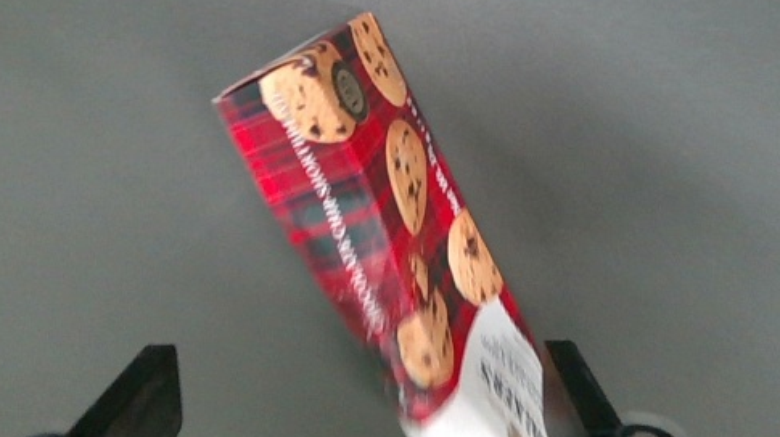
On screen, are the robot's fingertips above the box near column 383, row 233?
No
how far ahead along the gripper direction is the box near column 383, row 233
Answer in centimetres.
Approximately 7.7 centimetres
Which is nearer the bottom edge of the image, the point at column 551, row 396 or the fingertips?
The point at column 551, row 396
